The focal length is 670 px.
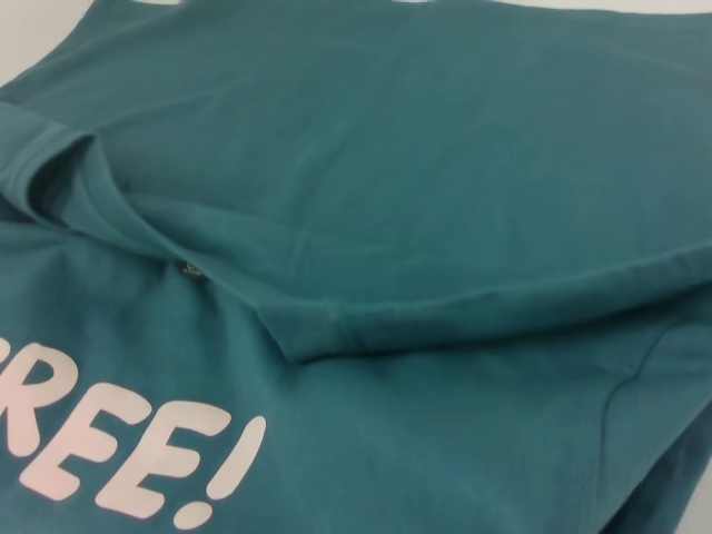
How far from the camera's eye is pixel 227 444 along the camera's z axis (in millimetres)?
271

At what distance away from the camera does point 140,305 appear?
1.109ft

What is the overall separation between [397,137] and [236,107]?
0.122 meters

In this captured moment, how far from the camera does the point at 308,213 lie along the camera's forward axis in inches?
14.48

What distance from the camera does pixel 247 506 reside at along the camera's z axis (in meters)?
0.252

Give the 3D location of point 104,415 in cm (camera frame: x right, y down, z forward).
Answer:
(-11.1, 6.3, 29.1)

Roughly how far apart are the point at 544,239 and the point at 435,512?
0.481 feet

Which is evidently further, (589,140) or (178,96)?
(178,96)

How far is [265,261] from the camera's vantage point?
1.137ft

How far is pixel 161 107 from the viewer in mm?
471

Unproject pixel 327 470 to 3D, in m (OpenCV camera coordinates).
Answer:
(-0.013, 0.075, 0.253)

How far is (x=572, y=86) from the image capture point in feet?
1.337

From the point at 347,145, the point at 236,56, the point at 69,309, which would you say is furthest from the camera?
the point at 236,56

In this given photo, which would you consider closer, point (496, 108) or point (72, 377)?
point (72, 377)

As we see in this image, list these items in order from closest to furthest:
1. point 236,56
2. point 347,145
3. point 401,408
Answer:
point 401,408
point 347,145
point 236,56

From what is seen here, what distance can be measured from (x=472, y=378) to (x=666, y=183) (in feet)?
0.496

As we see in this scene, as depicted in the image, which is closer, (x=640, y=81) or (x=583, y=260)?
(x=583, y=260)

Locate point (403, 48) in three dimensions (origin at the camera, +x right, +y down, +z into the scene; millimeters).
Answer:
(28, -154, 474)

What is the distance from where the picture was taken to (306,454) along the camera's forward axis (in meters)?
0.259

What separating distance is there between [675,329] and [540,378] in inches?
2.33

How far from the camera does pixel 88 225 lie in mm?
373

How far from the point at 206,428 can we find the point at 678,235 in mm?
226

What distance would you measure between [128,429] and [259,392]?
0.056 m
